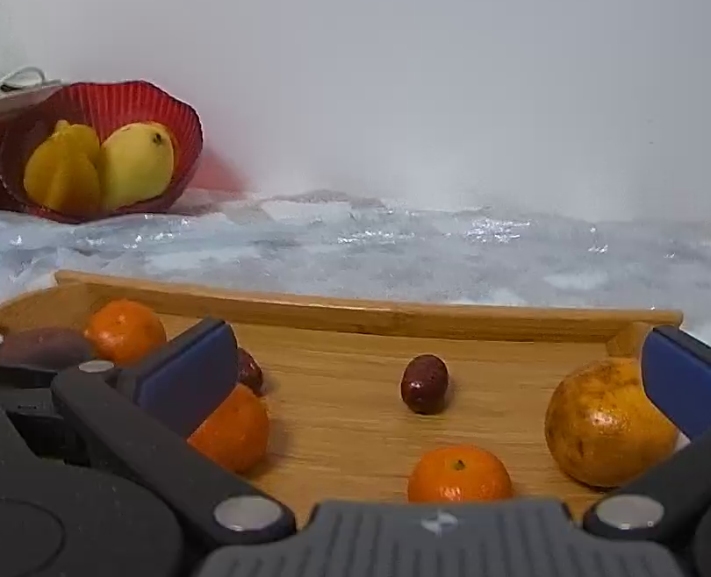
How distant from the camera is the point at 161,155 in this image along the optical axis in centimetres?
56.0

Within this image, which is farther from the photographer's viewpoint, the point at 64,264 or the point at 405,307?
the point at 64,264

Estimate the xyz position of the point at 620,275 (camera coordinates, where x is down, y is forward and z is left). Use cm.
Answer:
(-0.5, 44.7, -19.0)

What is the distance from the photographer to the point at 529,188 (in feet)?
2.183

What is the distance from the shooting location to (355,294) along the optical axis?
1.407ft

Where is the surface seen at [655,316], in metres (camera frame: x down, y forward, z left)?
(0.019, 0.321, -0.157)

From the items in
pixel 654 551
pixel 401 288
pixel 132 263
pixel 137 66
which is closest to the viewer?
pixel 654 551

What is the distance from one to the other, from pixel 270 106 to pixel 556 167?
317 millimetres

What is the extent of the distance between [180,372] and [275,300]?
25.4cm

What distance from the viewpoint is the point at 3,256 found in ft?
1.546

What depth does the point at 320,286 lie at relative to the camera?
44.3 centimetres

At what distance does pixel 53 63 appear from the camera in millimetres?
745

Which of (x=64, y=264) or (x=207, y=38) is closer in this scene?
(x=64, y=264)

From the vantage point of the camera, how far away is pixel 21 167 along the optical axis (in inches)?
22.92

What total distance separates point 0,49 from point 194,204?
0.408 m

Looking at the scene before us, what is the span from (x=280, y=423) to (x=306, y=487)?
0.045 metres

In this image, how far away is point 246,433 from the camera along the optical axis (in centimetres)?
24.9

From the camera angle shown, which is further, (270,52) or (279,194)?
(279,194)

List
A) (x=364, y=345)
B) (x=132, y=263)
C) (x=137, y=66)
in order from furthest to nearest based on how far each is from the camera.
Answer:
(x=137, y=66)
(x=132, y=263)
(x=364, y=345)

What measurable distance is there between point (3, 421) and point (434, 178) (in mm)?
641

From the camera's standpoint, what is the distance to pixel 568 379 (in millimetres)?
240

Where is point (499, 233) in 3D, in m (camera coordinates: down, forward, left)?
(-0.045, 0.532, -0.119)

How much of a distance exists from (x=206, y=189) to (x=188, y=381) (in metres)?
0.640
